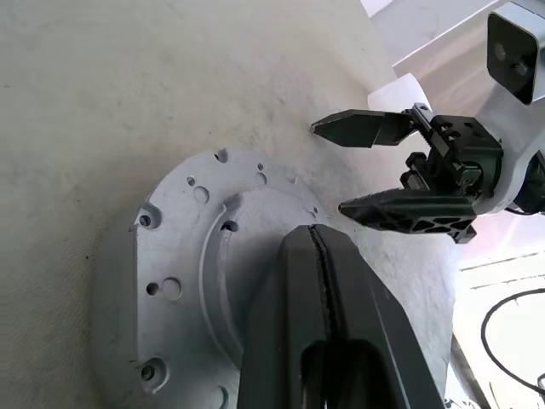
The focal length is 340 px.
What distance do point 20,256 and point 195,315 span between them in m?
0.044

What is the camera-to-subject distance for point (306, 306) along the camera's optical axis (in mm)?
63

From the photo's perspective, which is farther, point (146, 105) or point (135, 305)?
point (146, 105)

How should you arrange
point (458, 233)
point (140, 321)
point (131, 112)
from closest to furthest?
point (140, 321), point (131, 112), point (458, 233)

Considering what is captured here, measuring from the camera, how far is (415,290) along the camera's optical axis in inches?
10.88

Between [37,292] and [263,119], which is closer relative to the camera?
[37,292]

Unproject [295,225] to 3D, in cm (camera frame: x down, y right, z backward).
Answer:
(0.6, 0.8, -11.6)

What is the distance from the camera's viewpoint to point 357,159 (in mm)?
269

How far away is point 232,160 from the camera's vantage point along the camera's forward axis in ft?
0.367

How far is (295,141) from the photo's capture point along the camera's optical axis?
8.09 inches

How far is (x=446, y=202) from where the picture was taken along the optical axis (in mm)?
170

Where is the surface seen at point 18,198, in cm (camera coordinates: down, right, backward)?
(-0.2, -6.3, -8.3)

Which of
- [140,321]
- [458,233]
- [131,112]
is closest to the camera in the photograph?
[140,321]

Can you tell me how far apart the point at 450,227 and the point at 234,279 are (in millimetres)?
136

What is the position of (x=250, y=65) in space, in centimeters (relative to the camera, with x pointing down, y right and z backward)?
(-8.5, -1.3, -20.0)

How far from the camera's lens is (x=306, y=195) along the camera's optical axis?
137 mm

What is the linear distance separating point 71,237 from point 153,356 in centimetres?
4.2

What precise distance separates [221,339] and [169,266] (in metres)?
0.023

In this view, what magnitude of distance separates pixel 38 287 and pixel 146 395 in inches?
1.49

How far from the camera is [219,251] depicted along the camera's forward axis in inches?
3.48

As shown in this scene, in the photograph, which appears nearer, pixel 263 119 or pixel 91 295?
pixel 91 295

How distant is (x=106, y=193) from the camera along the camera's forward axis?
102 mm

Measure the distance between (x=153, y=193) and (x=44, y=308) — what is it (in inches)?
1.47
